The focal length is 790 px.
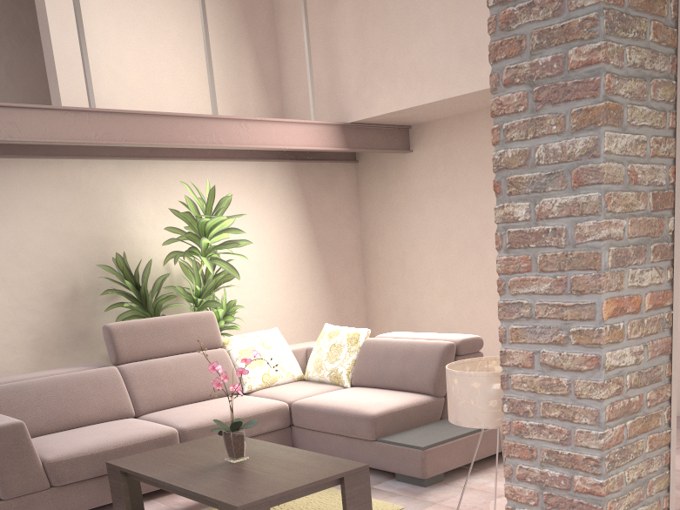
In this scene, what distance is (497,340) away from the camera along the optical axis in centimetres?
642

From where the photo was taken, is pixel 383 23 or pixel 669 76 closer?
pixel 669 76

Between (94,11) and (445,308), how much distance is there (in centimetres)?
341

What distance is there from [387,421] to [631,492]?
2129 mm

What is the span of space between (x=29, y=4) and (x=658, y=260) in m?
6.68

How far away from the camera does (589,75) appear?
2.34 m

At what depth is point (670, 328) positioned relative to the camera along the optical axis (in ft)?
8.46

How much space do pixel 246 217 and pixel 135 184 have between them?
3.21 feet

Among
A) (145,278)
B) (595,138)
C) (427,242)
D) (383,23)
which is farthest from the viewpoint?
(427,242)

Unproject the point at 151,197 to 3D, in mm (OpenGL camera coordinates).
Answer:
(-1410, 397, -6269)

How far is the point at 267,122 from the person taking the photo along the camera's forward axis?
6.13 m

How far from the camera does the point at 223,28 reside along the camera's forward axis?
6.89 meters

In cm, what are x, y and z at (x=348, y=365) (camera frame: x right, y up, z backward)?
(6, -73, -534)

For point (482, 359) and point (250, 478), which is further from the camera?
point (250, 478)

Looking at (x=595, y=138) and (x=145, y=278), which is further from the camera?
(x=145, y=278)

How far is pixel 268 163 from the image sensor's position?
6.98 metres

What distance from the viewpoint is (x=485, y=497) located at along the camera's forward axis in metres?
3.86

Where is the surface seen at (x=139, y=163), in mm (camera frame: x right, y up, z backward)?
(-1468, 639, -6231)

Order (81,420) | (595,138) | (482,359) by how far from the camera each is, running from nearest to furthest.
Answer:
(595,138), (482,359), (81,420)

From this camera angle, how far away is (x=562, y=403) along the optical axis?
2.42 m

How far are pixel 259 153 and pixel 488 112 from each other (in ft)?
6.18

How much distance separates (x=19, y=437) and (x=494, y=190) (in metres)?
2.68

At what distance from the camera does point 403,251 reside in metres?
7.19
